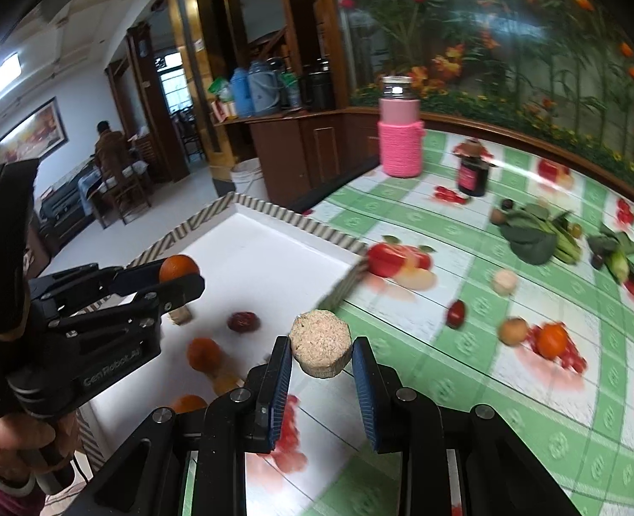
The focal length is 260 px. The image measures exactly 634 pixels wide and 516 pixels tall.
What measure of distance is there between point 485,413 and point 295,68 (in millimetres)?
1656

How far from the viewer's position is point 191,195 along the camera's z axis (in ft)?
8.503

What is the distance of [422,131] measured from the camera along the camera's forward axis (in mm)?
390

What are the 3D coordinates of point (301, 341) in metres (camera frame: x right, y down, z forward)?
(-0.007, 0.038, 0.114)

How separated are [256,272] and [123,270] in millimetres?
157

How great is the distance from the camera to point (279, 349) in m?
0.108

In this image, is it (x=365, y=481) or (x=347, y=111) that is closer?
(x=365, y=481)

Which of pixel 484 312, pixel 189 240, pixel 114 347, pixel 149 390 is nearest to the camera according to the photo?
pixel 114 347

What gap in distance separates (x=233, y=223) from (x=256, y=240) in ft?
0.199

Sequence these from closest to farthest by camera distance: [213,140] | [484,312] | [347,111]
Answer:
[484,312] < [347,111] < [213,140]

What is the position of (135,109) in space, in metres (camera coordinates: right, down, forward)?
(-3.019, -2.585, 3.110)

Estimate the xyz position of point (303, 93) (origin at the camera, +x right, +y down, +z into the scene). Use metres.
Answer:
(-0.078, -0.941, 1.288)

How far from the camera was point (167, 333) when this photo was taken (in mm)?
235

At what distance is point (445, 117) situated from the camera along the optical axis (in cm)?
95.1

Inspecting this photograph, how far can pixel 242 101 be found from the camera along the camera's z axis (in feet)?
4.714

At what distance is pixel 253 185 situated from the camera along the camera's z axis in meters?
1.840

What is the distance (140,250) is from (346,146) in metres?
1.879

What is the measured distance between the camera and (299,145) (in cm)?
139.3

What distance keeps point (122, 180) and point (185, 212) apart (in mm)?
1032

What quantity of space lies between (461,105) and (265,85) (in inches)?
41.07

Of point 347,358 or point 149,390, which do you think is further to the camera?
point 149,390

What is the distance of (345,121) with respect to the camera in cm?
130.6

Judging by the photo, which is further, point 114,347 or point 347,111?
point 347,111
